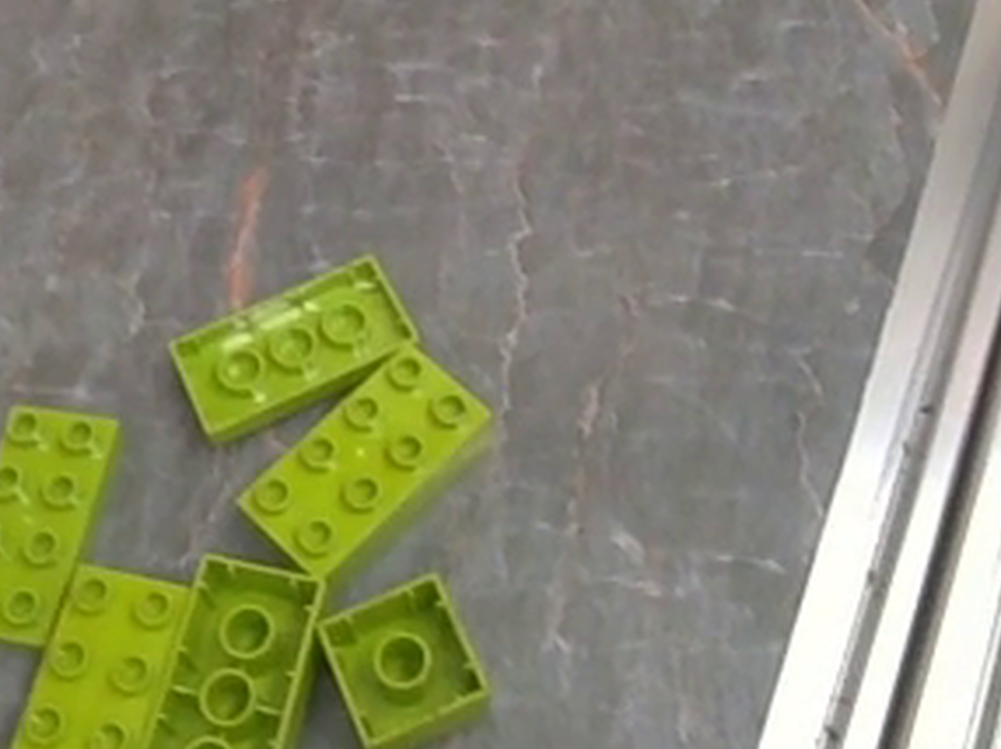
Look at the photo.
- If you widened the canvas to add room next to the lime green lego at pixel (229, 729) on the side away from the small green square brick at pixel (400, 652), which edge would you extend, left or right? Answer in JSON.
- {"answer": "left"}
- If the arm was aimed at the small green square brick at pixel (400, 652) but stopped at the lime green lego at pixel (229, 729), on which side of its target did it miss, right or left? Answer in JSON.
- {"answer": "left"}
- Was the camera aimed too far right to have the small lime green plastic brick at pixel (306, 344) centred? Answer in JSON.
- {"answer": "yes"}
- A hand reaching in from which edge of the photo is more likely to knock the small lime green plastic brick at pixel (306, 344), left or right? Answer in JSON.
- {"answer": "left"}
